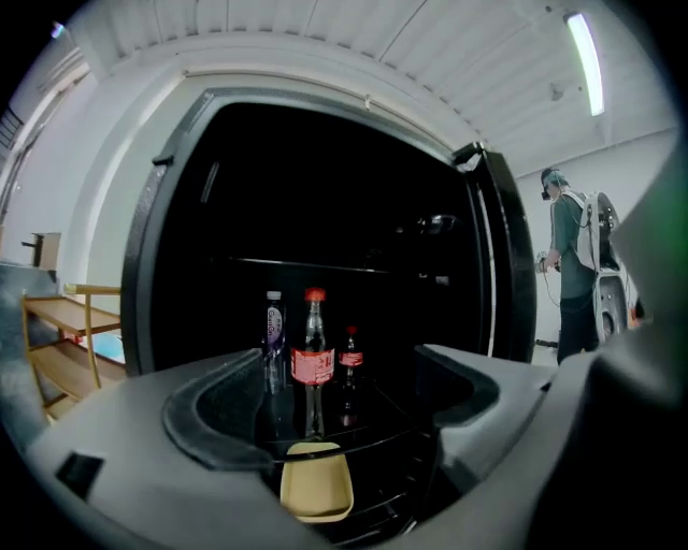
Q1. Say which is nearer to the lens: the smaller soda bottle or the surface at 261,263.
A1. The surface at 261,263

Q2. For the log: distance between the surface at 325,358 and the tall soda bottle at 313,360, in inches?
A2. 0.6 in

Q3. How far away from the viewer does the surface at 285,357 sit, in inches?
A3. 13.5 in

Q4. I want to know how far the surface at 489,233 is from the camera. [inches]
A4. 6.8 in

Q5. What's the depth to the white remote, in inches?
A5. Not found

